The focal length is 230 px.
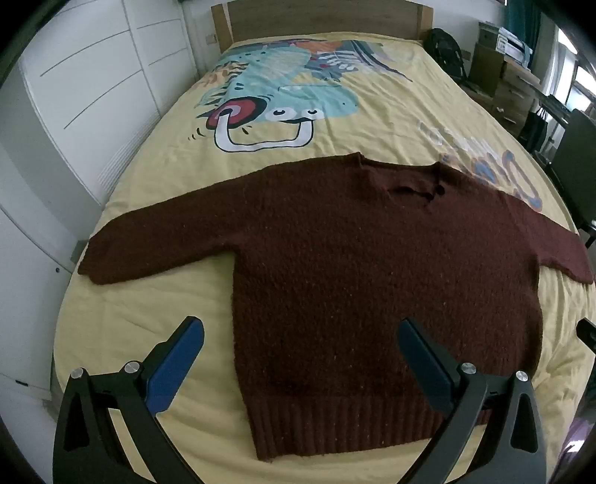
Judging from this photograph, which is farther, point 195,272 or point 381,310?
point 195,272

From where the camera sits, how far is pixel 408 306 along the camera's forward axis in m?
0.266

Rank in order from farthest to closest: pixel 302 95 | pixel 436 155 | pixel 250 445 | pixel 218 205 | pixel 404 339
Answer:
pixel 302 95 > pixel 436 155 > pixel 218 205 > pixel 250 445 > pixel 404 339

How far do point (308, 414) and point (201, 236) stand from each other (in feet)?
0.972

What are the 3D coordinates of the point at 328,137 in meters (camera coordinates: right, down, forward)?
(0.064, -0.251, 0.462)

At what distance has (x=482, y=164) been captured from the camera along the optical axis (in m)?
0.404

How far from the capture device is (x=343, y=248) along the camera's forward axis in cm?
31.1

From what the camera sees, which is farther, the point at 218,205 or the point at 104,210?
the point at 104,210

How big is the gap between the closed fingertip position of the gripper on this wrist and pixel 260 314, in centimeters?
16.0

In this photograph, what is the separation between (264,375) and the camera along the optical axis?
242 mm

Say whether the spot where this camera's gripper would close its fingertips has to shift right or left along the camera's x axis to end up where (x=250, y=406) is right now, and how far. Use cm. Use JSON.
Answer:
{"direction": "left", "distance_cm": 5.9}

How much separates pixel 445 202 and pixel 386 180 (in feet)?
0.377

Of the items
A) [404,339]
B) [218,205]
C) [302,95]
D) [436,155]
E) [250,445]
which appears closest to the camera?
[404,339]

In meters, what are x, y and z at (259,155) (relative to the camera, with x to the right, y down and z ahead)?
(-0.083, -0.198, 0.446)

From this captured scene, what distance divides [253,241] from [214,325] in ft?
0.432

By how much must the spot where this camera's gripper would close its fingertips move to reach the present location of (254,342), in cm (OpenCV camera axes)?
(-5.4, 7.6, 13.0)

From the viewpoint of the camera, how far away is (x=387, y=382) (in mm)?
225

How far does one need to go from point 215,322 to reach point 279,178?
25.4cm

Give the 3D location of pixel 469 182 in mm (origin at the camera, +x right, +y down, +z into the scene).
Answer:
(338, -136, 352)

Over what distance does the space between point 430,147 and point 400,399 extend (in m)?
0.506

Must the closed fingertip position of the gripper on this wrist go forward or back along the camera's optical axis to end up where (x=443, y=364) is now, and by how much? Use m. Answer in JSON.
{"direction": "back", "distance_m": 0.064}

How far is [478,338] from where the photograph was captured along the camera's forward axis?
22.9cm

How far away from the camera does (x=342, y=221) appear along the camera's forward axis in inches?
13.06

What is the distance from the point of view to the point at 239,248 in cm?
31.8

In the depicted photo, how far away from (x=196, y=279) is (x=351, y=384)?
0.257 meters

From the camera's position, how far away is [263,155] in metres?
0.445

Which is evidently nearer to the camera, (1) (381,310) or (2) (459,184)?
(1) (381,310)
